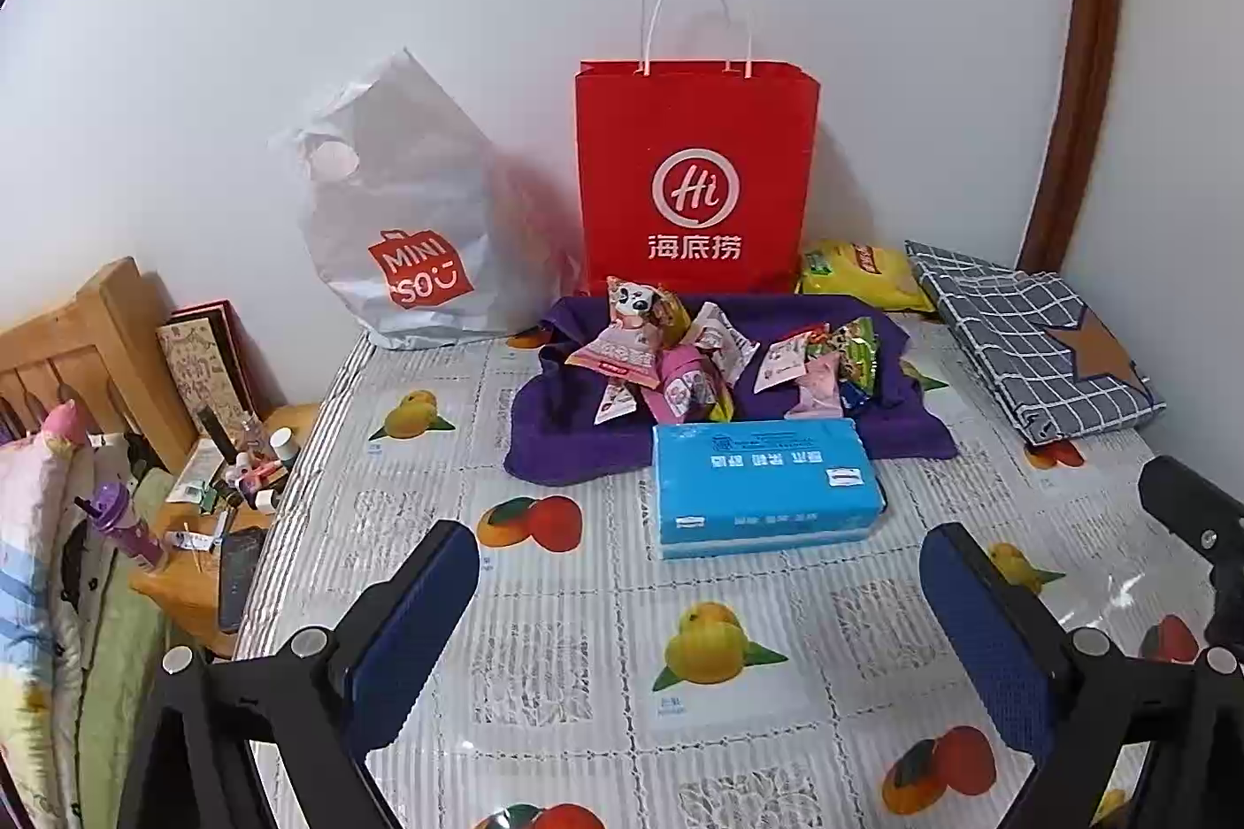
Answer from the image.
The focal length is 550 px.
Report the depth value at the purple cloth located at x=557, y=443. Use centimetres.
approximately 41.1 centimetres

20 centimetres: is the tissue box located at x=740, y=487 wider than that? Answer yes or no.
no

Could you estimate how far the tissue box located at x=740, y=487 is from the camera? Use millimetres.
approximately 357 millimetres

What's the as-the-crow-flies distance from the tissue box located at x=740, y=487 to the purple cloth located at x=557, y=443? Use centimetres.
approximately 14.9 centimetres

